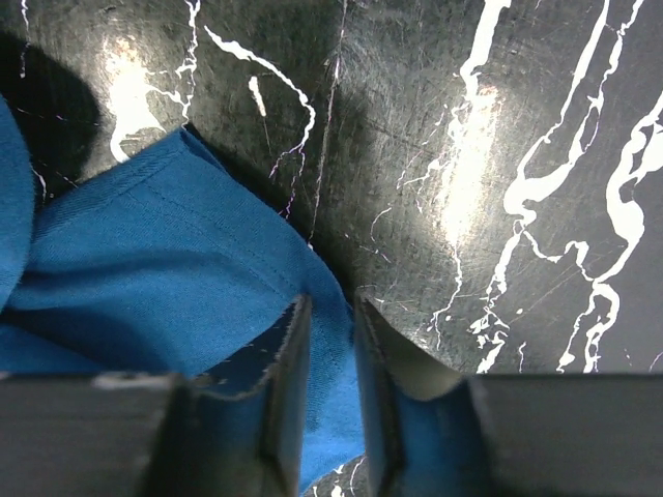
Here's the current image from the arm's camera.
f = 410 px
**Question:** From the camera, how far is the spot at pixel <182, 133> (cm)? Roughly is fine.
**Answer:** Approx. 12 centimeters.

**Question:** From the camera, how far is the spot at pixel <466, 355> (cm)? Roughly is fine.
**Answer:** Approx. 18 centimeters.

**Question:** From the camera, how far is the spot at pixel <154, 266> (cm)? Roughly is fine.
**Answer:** Approx. 13 centimeters.

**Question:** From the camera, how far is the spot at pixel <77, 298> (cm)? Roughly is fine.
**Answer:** Approx. 13 centimeters.

